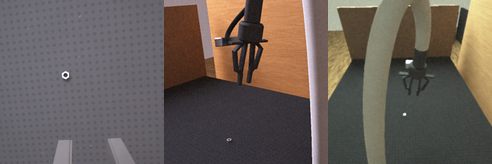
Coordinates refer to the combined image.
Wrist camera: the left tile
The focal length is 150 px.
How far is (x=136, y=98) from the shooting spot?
0.275 metres

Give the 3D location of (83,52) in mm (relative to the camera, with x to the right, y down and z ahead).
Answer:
(3, -55, 272)

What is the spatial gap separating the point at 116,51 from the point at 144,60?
0.170ft

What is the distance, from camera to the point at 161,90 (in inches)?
10.68

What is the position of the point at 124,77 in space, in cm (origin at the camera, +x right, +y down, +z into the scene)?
(7.8, -0.8, 27.2)

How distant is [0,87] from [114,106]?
22.7 cm

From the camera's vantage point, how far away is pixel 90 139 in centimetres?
28.8

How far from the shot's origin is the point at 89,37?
268 mm

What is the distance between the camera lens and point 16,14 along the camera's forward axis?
0.271 m

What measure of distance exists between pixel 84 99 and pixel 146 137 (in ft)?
0.452

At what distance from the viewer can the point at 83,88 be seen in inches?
10.96

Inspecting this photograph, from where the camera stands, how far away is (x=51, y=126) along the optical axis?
29.0 centimetres

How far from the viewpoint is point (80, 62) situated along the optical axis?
274 mm

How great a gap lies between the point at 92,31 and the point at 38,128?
0.212 meters

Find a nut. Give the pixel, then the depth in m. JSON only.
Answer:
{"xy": [63, 75], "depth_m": 0.271}
